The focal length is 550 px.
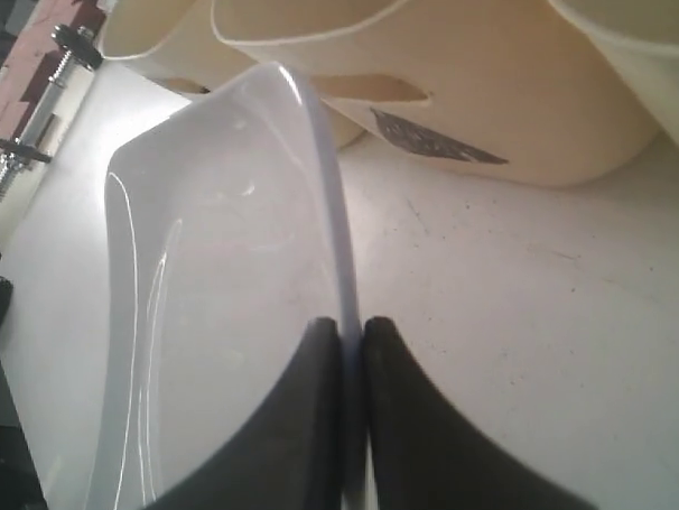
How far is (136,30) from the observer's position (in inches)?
15.68

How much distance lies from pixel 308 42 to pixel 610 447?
0.18 m

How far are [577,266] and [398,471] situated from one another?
199 mm

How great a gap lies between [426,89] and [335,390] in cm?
12.7

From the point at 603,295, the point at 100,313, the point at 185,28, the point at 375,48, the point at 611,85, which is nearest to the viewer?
the point at 375,48

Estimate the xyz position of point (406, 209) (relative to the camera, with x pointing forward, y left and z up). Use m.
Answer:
(0.320, -0.039, 0.027)

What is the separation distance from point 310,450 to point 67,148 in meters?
0.89

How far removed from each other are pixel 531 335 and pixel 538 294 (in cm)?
1.9

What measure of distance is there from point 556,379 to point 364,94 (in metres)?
0.14

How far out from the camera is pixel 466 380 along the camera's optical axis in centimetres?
25.6

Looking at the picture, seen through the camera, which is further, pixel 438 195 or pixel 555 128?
pixel 438 195

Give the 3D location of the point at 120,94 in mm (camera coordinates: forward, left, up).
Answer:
(782, 311, 228)

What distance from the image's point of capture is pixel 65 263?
2.162 feet

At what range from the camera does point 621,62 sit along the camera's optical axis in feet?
0.41

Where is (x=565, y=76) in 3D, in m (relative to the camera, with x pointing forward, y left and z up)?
(0.180, -0.074, 0.058)

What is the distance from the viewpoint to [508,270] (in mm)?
264

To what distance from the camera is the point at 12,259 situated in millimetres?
806

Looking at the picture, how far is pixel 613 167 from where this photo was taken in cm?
23.3

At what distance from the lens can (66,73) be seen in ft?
3.05

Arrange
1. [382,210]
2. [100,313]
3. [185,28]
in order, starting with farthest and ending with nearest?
[100,313]
[382,210]
[185,28]

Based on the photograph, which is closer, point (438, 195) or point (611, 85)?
point (611, 85)

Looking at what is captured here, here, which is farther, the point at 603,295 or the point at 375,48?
the point at 603,295

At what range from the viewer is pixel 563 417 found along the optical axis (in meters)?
0.22
